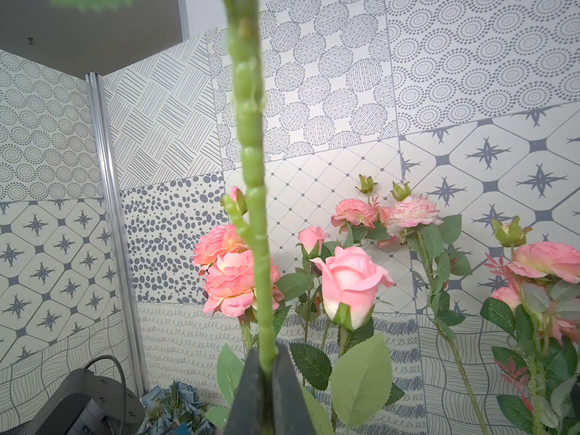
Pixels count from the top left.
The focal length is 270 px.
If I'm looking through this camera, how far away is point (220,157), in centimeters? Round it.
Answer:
67 centimetres or so.
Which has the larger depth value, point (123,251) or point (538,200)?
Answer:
Point (123,251) lies farther out.
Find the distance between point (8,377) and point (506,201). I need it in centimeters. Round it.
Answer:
~105 centimetres
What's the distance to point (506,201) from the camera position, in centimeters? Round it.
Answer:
The camera is 51 centimetres from point (506,201).
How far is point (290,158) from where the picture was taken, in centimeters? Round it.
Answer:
Maybe 62 centimetres.
